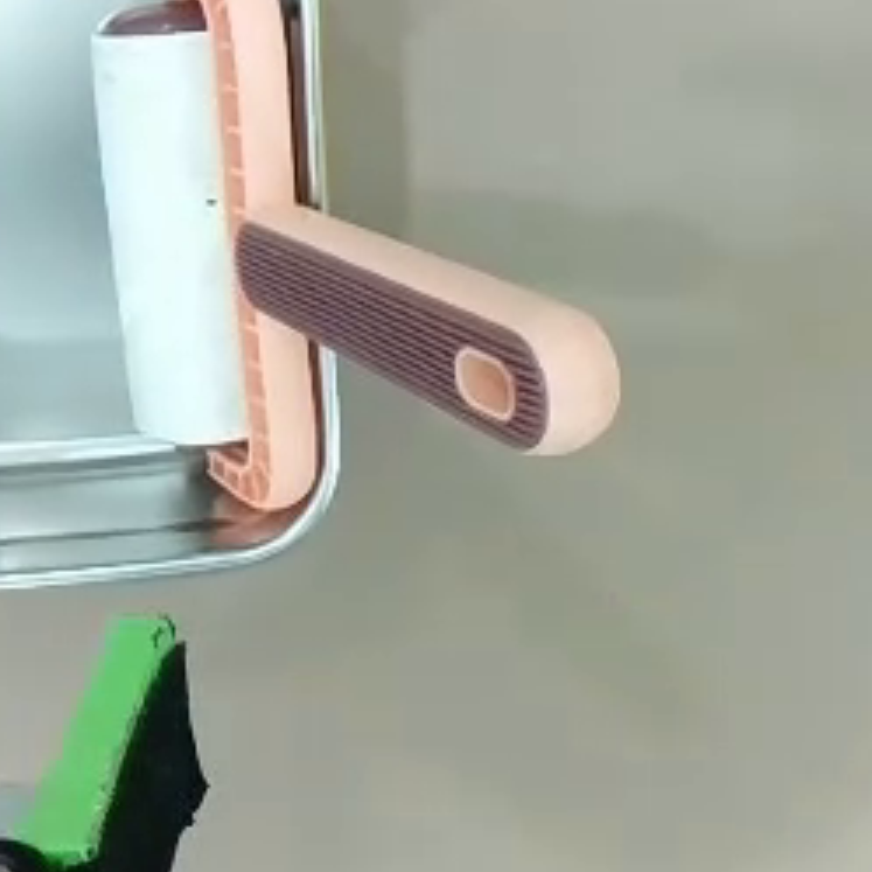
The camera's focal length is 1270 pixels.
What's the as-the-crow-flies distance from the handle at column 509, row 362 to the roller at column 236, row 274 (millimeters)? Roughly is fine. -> 101 mm
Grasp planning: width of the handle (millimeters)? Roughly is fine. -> 24 mm
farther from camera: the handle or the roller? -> The roller
